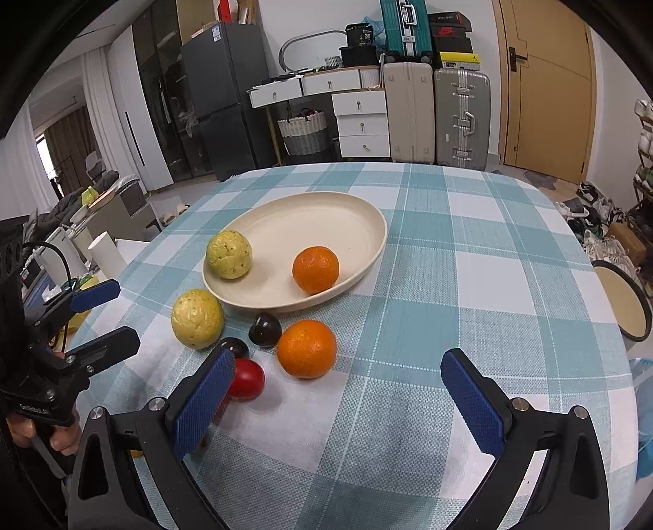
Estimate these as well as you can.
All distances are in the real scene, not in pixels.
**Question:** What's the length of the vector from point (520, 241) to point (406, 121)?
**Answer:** 78.5 in

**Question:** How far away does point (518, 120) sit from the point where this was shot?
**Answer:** 63.9 in

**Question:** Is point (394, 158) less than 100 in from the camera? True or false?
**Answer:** true

